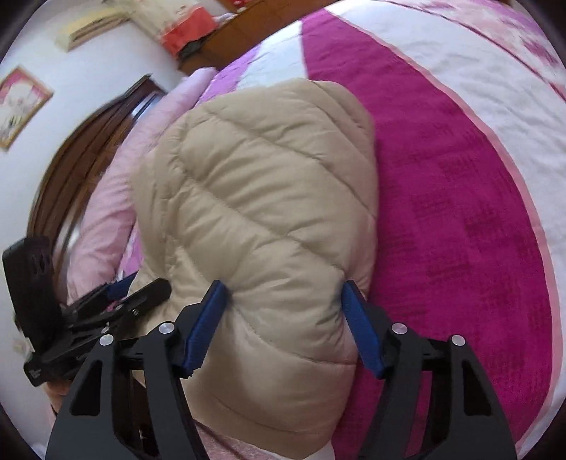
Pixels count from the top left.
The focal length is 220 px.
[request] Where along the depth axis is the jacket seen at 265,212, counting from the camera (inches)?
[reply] The camera is 4.7 in from the jacket seen at 265,212.
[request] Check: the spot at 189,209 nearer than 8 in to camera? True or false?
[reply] True.
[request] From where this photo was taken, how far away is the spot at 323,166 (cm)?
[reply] Roughly 12.5 cm from the viewpoint.
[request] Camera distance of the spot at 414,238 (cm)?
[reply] That's 15.6 cm.
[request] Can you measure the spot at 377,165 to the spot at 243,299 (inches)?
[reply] Best guess: 7.2 in.
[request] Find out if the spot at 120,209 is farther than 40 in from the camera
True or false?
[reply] False.
